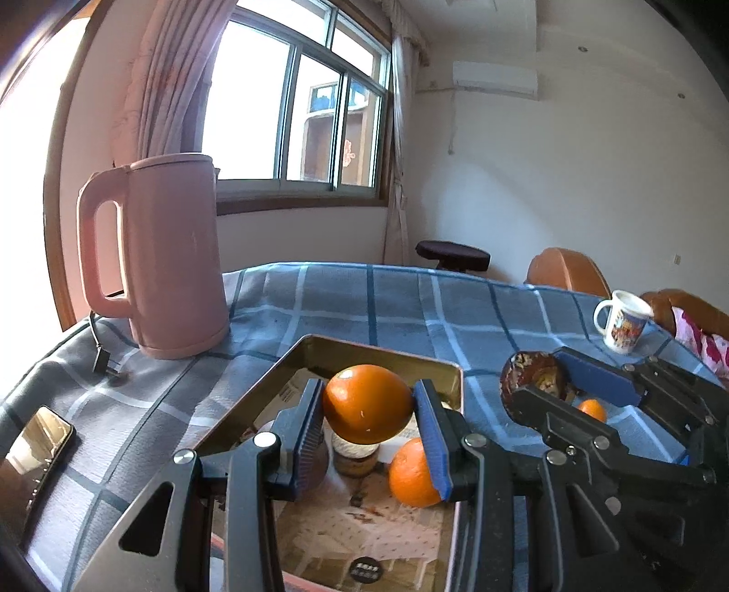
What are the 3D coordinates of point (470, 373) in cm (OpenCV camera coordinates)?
(11.6, 6.7, 29.6)

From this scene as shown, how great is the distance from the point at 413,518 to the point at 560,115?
293.4 cm

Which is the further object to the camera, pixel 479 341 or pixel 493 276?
pixel 493 276

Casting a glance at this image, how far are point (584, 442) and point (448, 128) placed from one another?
2.83m

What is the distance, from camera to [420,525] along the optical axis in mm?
138

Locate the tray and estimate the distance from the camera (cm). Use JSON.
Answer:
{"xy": [449, 378], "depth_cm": 23.8}

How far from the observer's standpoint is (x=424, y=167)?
7.860ft

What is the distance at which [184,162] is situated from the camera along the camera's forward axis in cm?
21.3

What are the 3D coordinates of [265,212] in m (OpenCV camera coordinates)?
(-0.492, -0.492, 1.241)

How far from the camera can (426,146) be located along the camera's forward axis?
230.5 centimetres

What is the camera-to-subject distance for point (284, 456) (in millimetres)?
72

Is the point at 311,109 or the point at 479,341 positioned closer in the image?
the point at 479,341

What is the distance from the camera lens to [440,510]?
0.484ft

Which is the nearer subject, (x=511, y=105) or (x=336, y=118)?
(x=336, y=118)

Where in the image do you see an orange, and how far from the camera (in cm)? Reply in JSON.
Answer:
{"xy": [367, 403], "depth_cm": 10.2}

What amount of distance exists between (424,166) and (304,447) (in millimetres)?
2797

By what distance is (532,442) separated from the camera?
19.9 cm

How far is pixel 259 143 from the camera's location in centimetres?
115.4

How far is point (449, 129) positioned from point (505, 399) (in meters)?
2.79
